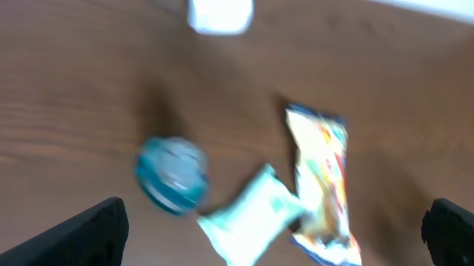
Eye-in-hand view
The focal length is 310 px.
To point directly at the mint-green plastic wipes packet at pixel (244, 226), which way does the arm need to shift in the wrist camera view, upward or downward?

Down

Please say if the mint-green plastic wipes packet at pixel (244, 226) is on the left or right of the tool.

Left

how far ahead along the gripper direction is the mint-green plastic wipes packet at pixel (244, 226)

About 20.4 centimetres

